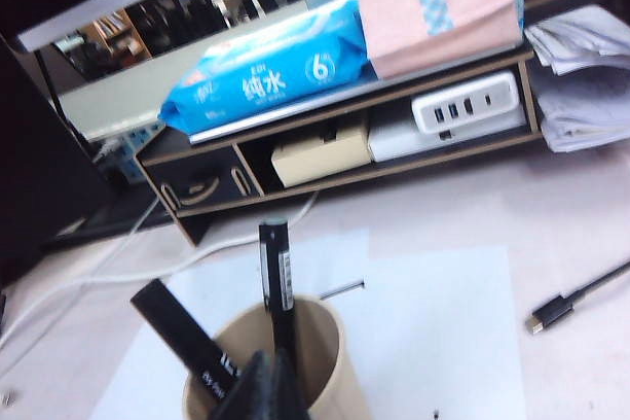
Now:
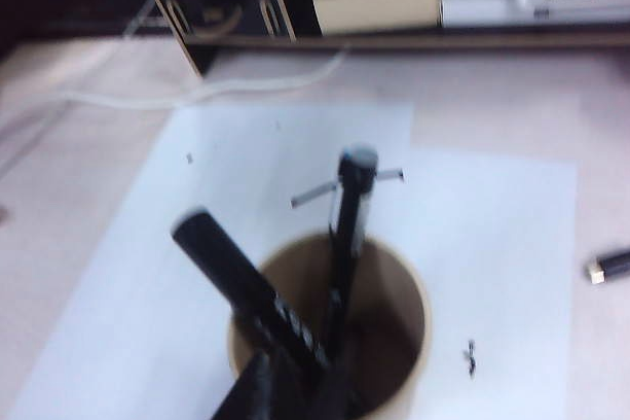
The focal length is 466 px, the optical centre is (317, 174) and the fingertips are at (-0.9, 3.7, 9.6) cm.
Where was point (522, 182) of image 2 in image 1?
[463, 268]
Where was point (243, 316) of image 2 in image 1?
[195, 376]
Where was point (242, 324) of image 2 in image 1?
[195, 385]
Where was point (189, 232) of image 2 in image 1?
[145, 297]
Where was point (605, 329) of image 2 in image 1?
[553, 371]
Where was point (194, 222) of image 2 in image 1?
[149, 287]
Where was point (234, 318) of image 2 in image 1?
[190, 380]
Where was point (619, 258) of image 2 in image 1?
[549, 306]
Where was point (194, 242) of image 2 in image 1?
[150, 305]
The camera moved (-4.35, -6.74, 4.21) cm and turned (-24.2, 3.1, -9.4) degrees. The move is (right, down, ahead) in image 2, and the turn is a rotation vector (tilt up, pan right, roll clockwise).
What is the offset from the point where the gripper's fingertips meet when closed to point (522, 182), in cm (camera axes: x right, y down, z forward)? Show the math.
In image 1: (463, 268)
Lens distortion: small
With the camera's turn undone = (463, 268) rotated by (24.2, -3.1, 9.4) degrees = (434, 90)
Disparity in y = 90 − 182 = -92 px
Pixels from centre = 90 − 174 = -84 px
Depth = (focal length × move down − pixels from centre × move ahead) / disparity = (466 × (-6.74) − (-84) × 4.21) / (-92) = (-3140.84 − (-353.64)) / (-92) = -2787.2 / (-92) = 30.3 cm
Right of the camera = (x − centre x) × depth / focal length = (522 − 317) × 30.3 / 466 = 13.3 cm
Down from the camera = (y − centre y) × depth / focal length = (182 − 174) × 30.3 / 466 = 0.5 cm
From the fingertips = (right, down, depth) − fingertips = (13.3, 0.5, 30.3) − (-0.9, 3.7, 9.6) = (14.2, -3.2, 20.7) cm
Is that point where the fingertips would close? no
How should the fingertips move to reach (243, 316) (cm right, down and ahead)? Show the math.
In image 1: (195, 376)
Lens distortion: small
With the camera's turn undone = (195, 376) rotated by (24.2, -3.1, 9.4) degrees = (164, 147)
Disparity in y = 147 − 316 = -169 px
Pixels from centre = 147 − 174 = -27 px
Depth = (focal length × move down − pixels from centre × move ahead) / disparity = (466 × (-6.74) − (-27) × 4.21) / (-169) = (-3140.84 − (-113.67)) / (-169) = -3027.17 / (-169) = 17.9 cm
Right of the camera = (x − centre x) × depth / focal length = (243 − 317) × 17.9 / 466 = -2.8 cm
Down from the camera = (y − centre y) × depth / focal length = (316 − 174) × 17.9 / 466 = 5.5 cm
From the fingertips = (right, down, depth) − fingertips = (-2.8, 5.5, 17.9) − (-0.9, 3.7, 9.6) = (-1.9, 1.8, 8.3) cm
Is that point where the fingertips would close? no
